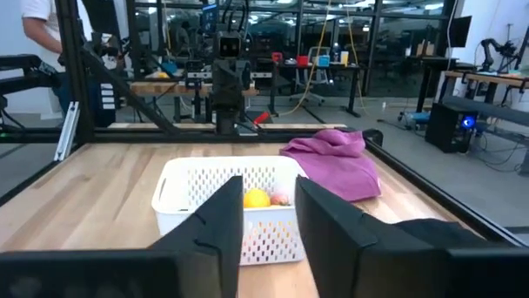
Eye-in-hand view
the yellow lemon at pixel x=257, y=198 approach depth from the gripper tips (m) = 0.248
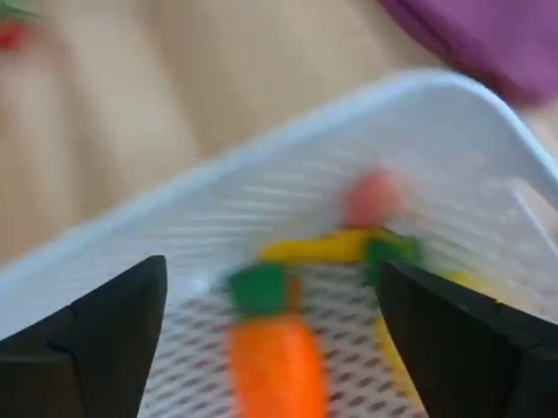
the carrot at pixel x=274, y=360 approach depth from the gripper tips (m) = 0.031
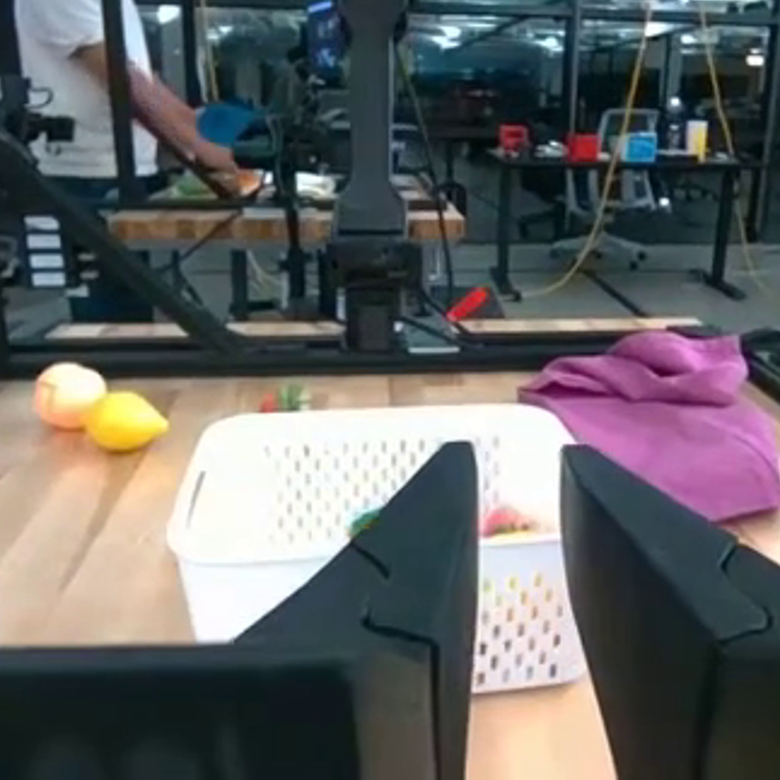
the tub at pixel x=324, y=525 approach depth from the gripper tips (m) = 0.296
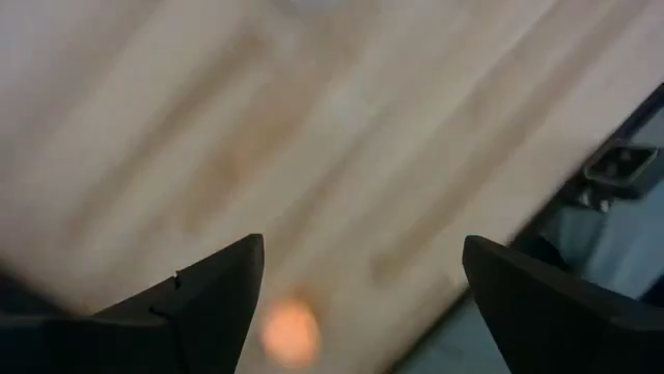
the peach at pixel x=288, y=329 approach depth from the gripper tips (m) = 0.139
